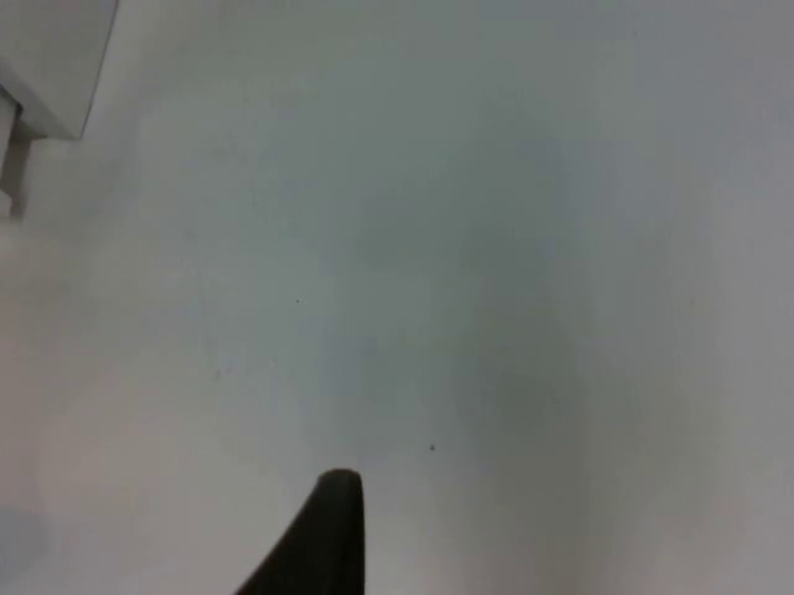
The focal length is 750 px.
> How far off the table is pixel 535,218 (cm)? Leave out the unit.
0.0
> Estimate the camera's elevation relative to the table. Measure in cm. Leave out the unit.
36.4
